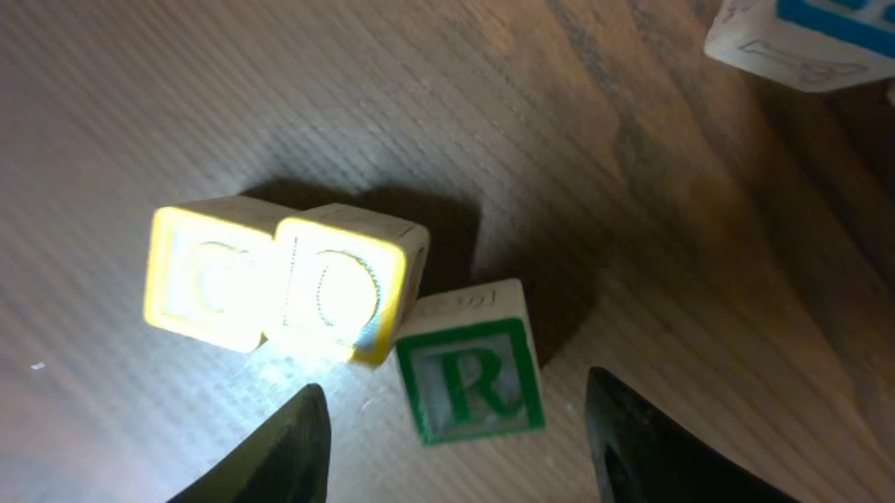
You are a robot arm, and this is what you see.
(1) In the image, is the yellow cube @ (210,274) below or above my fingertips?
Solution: Above.
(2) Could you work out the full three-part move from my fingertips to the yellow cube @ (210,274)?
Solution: 5.4 cm to the left, 2.2 cm up and 2.1 cm forward.
